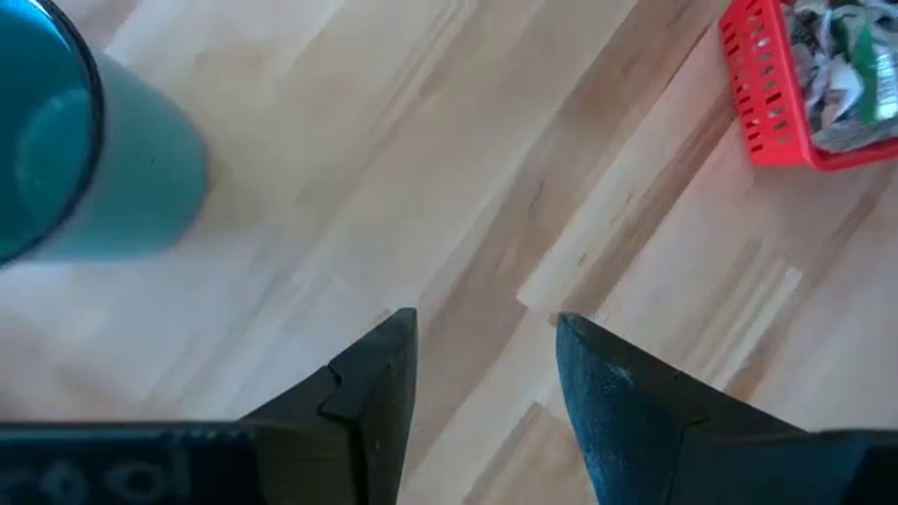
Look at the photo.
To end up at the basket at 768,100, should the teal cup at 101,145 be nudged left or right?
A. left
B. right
B

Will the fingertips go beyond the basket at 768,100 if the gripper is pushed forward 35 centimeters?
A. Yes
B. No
A

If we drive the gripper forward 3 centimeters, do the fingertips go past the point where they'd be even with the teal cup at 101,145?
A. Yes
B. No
B

